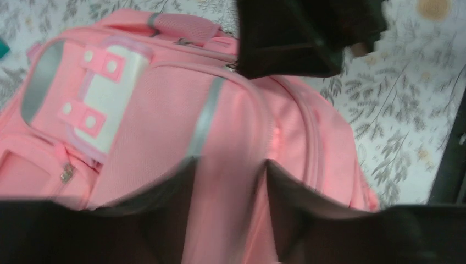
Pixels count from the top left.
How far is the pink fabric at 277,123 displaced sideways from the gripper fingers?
Right 3.2 centimetres.
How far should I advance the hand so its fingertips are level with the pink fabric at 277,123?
Approximately 2.9 centimetres.
